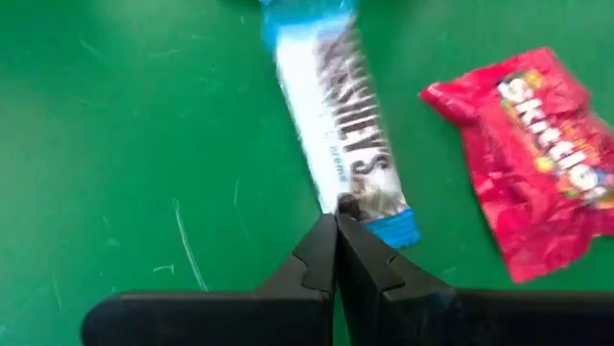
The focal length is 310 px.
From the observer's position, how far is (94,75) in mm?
119

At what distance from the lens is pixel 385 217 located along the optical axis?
0.343 ft

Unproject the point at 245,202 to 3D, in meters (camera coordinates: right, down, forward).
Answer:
(-0.022, 0.009, 0.108)

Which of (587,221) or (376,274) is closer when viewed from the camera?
(376,274)

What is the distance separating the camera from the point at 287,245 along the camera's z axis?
0.344ft

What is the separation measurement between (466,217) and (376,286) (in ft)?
0.217

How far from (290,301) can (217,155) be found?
0.086 metres

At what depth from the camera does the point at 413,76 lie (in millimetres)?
128

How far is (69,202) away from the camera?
10.4 centimetres

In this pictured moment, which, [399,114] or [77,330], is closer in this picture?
[77,330]

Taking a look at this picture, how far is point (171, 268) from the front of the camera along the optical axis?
10.0cm

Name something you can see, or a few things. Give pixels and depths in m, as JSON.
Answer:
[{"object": "red packet", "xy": [542, 159], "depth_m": 0.112}, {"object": "white-and-blue bar", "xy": [338, 130], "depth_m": 0.104}, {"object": "green table mat", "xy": [145, 144], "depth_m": 0.112}]

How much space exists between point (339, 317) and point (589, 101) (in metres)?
0.136

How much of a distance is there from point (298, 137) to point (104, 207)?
7.1 cm

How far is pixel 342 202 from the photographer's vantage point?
0.103m

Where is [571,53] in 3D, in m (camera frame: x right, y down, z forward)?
(0.116, -0.054, 0.136)

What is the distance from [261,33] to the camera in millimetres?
129

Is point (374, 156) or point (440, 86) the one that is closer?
point (374, 156)
